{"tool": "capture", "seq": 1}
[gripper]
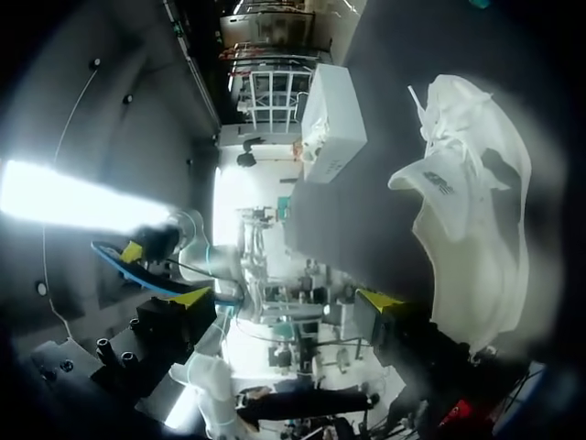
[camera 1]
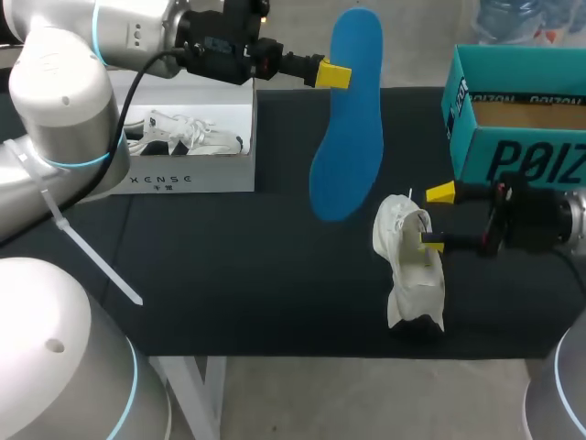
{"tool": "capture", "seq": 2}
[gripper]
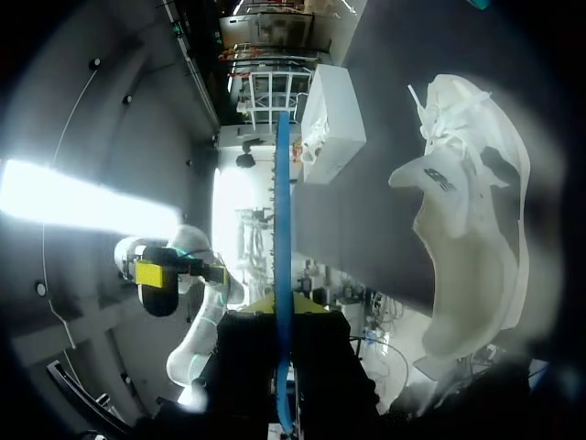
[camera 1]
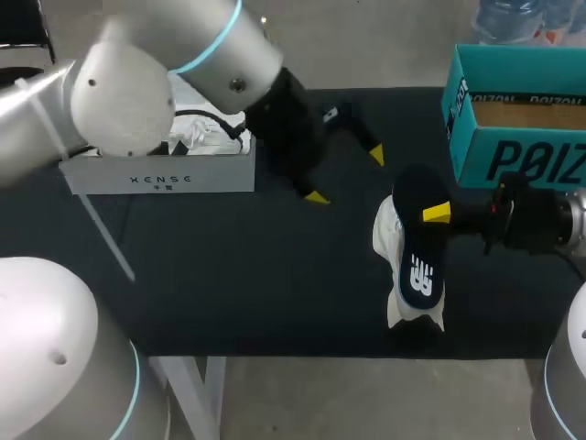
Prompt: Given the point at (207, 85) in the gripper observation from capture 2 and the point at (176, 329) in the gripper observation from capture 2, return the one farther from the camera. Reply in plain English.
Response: The point at (207, 85) in the gripper observation from capture 2, I'd say.

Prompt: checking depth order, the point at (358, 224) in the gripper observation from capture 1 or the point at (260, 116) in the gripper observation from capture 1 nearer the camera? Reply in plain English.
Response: The point at (358, 224) in the gripper observation from capture 1, by the look of it.

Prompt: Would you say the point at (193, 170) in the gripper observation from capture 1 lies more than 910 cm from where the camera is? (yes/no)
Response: No.

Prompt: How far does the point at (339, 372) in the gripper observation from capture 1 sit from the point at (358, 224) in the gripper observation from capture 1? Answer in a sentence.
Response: That's roughly 306 cm.

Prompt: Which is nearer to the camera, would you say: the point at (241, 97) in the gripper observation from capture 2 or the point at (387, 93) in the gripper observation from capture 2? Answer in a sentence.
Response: The point at (387, 93) in the gripper observation from capture 2 is in front.

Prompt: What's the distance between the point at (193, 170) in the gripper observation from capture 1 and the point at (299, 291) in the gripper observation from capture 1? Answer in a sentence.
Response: The distance is about 378 cm.

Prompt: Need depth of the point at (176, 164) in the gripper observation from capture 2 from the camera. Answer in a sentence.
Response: The depth is 341 cm.

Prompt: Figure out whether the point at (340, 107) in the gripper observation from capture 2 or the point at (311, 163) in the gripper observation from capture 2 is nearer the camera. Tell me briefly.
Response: The point at (340, 107) in the gripper observation from capture 2.

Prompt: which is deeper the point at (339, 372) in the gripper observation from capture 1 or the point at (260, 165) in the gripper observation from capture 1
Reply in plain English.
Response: Looks like the point at (260, 165) in the gripper observation from capture 1.

